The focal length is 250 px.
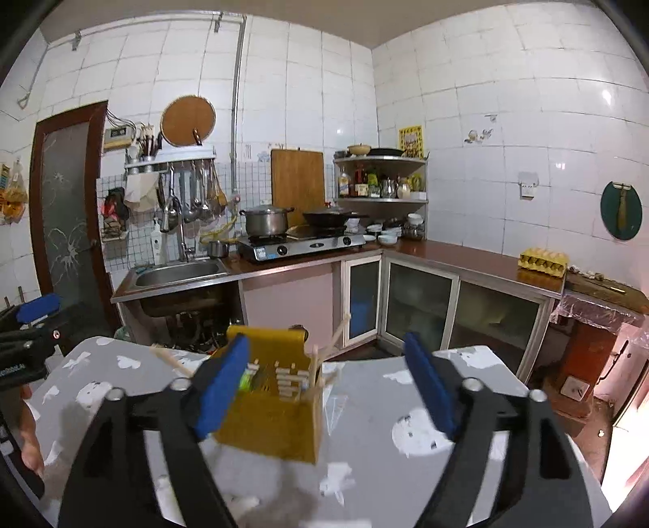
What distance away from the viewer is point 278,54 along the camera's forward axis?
4.624 feet

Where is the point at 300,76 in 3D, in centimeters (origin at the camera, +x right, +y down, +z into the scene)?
(-19.8, -150.9, 156.6)

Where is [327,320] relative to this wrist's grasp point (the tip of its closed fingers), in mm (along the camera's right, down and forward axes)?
(8, 295, 1393)

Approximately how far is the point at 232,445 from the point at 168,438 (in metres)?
0.316

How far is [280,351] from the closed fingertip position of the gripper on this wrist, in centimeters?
19.8

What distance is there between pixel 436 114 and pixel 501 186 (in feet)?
2.520

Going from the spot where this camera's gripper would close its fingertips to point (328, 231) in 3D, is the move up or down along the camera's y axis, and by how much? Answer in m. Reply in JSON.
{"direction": "up", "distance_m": 0.256}

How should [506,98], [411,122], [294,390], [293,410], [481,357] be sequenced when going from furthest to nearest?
1. [411,122]
2. [506,98]
3. [481,357]
4. [294,390]
5. [293,410]

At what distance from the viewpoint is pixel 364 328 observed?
164.8cm

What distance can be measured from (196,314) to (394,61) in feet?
8.532

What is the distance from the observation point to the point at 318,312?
146.1cm

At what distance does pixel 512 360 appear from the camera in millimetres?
933

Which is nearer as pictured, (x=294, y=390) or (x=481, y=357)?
(x=294, y=390)

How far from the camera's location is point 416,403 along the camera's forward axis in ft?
1.158

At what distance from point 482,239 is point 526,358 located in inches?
36.28

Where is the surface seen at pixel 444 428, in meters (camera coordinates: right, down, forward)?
(0.039, 0.052, 0.062)

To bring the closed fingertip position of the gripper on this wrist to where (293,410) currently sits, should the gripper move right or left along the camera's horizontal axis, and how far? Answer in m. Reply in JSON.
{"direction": "left", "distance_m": 0.035}

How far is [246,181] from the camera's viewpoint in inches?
61.34

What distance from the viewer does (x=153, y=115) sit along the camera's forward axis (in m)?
1.087

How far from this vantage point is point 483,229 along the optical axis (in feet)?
4.846

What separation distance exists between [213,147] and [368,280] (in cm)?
133.7

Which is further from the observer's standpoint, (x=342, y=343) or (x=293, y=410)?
(x=342, y=343)

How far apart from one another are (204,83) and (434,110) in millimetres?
1714

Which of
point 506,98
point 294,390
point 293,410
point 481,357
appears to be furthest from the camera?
point 506,98

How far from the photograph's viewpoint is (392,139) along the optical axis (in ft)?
6.529

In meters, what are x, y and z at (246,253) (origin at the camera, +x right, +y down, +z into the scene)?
(-0.429, -0.074, 1.318)
